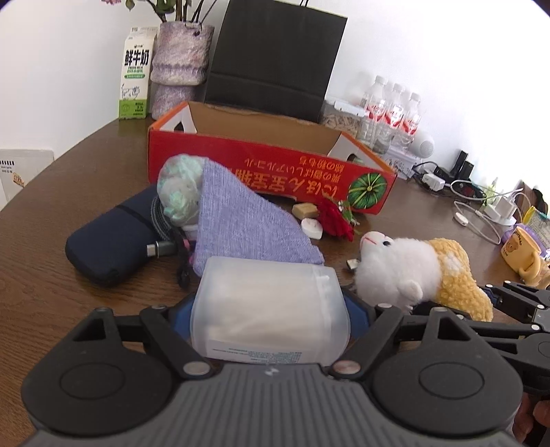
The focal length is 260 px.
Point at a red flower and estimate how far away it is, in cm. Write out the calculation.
Location: (331, 219)
Edge pixels: (319, 202), (343, 236)
Size in pixels = sqrt((343 - 319)^2 + (236 - 202)^2) = 42 px
Actual size ≈ 4.8 cm
Depth = focal length * actual size / size in pixels = 260 * 4.8 / 42 = 29.7 cm
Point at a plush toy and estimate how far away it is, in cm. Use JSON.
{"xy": [402, 273], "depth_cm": 15.8}
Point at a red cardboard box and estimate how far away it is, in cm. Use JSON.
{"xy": [281, 155], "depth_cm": 29.0}
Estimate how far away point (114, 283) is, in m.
0.173
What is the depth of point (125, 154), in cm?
36.4
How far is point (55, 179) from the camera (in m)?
0.269
